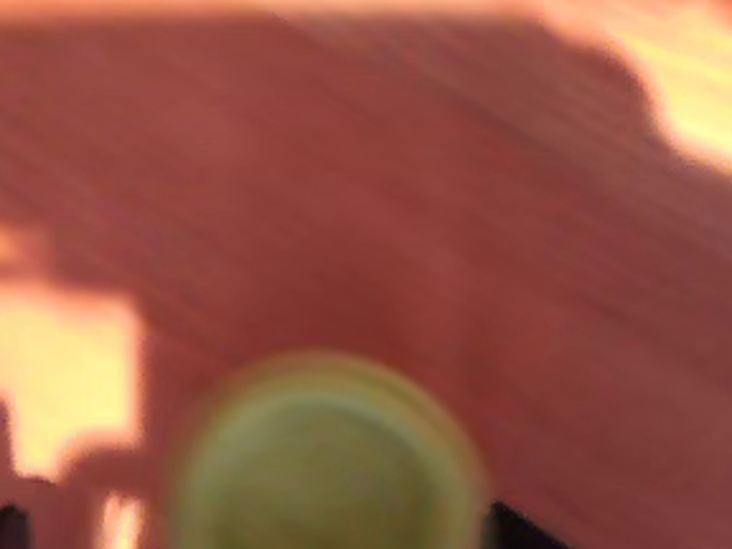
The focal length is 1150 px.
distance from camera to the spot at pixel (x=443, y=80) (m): 0.15
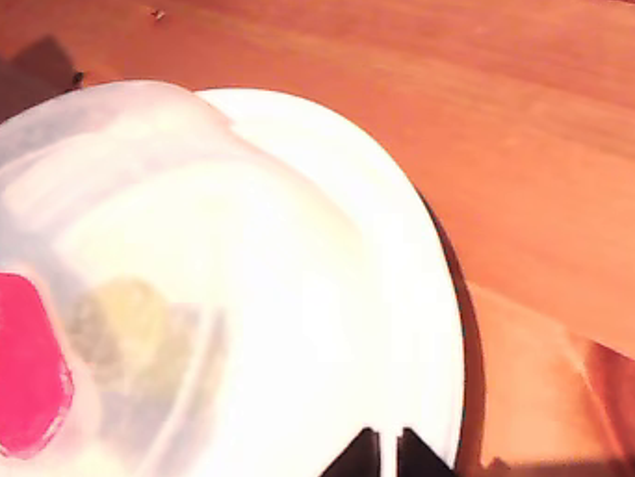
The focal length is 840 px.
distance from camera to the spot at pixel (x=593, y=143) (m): 0.22
